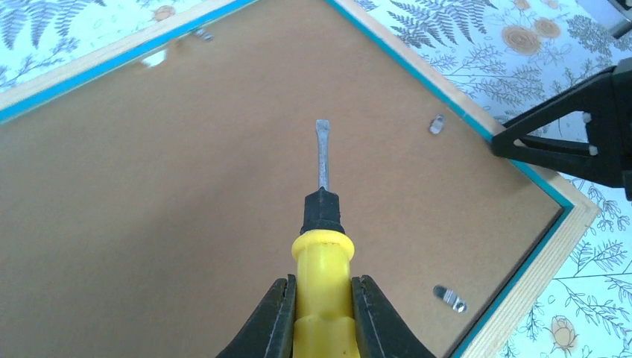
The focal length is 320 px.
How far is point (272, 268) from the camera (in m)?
0.206
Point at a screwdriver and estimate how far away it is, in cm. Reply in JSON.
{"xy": [323, 249], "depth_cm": 9.1}
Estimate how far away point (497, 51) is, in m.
0.316
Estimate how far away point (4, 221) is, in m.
0.203
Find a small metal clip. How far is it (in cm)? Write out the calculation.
Location: (446, 294)
Opposite edges: (435, 286), (466, 309)
Size in pixels = √((466 − 435)² + (309 − 286)²) = 39 px
Physical size ≈ 2.4 cm
Depth = focal length × physical size / size in pixels = 320 × 2.4 / 39 = 19.7 cm
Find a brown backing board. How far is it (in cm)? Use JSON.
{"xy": [159, 167], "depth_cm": 22.9}
